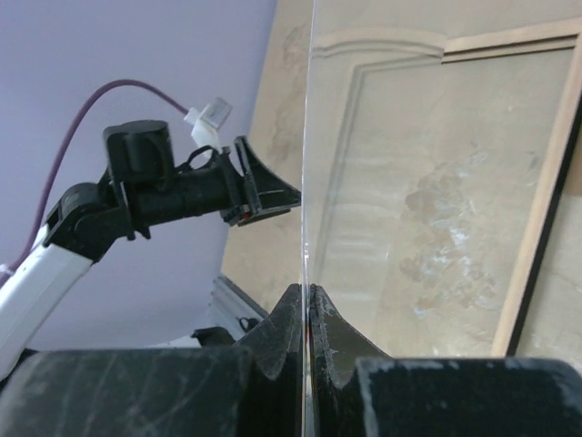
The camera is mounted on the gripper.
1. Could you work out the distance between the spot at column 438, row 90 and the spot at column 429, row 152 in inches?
roughly 3.0 in
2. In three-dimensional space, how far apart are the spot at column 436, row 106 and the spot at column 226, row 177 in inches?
roughly 10.6 in
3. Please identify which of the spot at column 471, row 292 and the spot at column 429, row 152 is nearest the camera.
the spot at column 471, row 292
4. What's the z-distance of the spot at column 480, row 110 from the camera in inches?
roughly 16.7 in
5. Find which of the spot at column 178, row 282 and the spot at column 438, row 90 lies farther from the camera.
the spot at column 178, row 282
